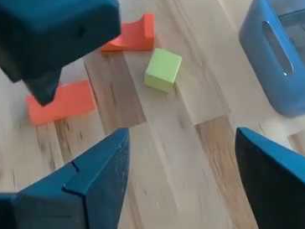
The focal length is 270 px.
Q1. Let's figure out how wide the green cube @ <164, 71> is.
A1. About 3.1 centimetres.

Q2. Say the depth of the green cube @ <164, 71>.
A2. About 27.0 centimetres.

